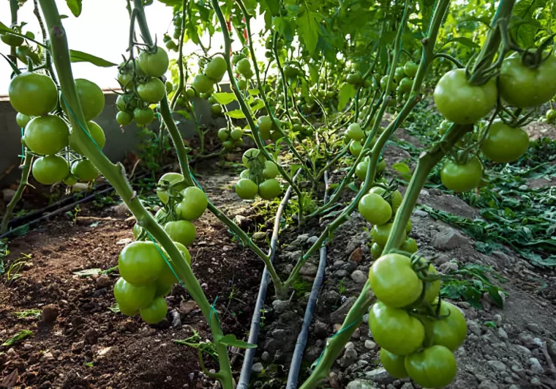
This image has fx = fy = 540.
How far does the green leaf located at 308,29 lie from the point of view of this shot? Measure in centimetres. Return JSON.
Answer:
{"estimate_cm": 112.6}
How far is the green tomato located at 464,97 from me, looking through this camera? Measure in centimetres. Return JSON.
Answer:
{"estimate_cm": 58.4}
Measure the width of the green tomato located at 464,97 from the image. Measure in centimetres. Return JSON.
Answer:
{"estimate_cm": 6.9}
